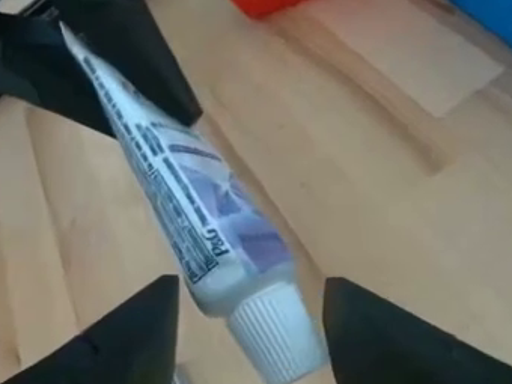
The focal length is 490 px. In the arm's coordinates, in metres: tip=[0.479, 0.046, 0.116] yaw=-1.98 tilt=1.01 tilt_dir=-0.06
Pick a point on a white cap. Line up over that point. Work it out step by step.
White cap: pixel (273, 329)
Going straight down, the gripper lands at: (261, 293)
Error right in the image ≈ 0.005 m
Error up in the image ≈ -0.011 m
Image right, in the arm's axes = (cos(yaw), sin(yaw)) = (cos(-1.98), sin(-1.98)) = (-0.398, -0.917)
Image up, in the arm's axes = (-sin(yaw), cos(yaw)) = (0.917, -0.398)
Move = error right · image right + error up · image up = 0.005 · (-0.398, -0.917) + (-0.011) · (0.917, -0.398) = (-0.012, 0.000) m
New position = tip + move = (0.479, 0.046) + (-0.012, 0.000) = (0.467, 0.046) m
Distance to move = √((-0.012)² + 0.000²) = 0.012 m
Already lined up (within 0.02 m)? 0.012 < 0.02, so yes
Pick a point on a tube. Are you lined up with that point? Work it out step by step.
Tube: pixel (229, 247)
Going straight down, the gripper lands at: (261, 293)
Error right in the image ≈ 0.000 m
Error up in the image ≈ 0.004 m
Image right, in the arm's axes = (cos(yaw), sin(yaw)) = (cos(-1.98), sin(-1.98)) = (-0.398, -0.917)
Image up, in the arm's axes = (-sin(yaw), cos(yaw)) = (0.917, -0.398)
Move = error right · image right + error up · image up = 0.000 · (-0.398, -0.917) + 0.004 · (0.917, -0.398) = (0.004, -0.002) m
New position = tip + move = (0.479, 0.046) + (0.004, -0.002) = (0.483, 0.044) m
Distance to move = √(0.004² + (-0.002)²) = 0.004 m
Lined up (within 0.02 m)? 0.004 < 0.02, so yes
